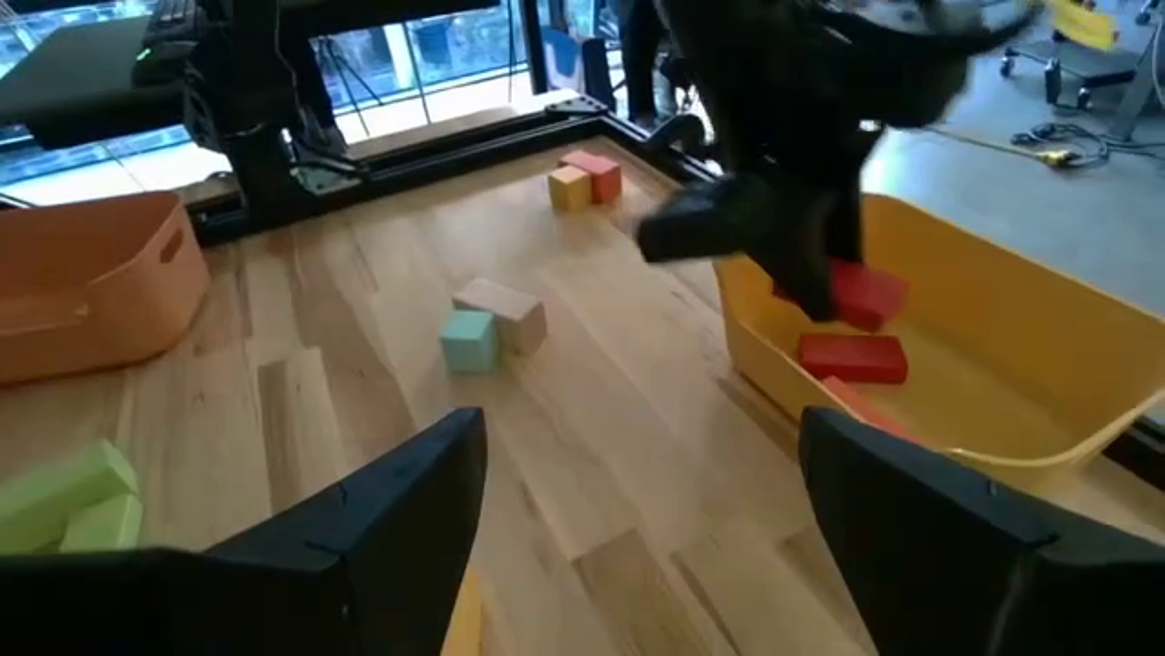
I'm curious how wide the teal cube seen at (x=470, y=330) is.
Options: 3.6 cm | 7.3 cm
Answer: 3.6 cm
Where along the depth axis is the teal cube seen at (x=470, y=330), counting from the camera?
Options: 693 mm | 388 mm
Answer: 388 mm
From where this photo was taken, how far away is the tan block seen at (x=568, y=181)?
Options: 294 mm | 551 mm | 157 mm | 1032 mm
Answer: 551 mm
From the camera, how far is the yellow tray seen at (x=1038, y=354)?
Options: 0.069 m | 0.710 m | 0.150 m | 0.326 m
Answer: 0.326 m
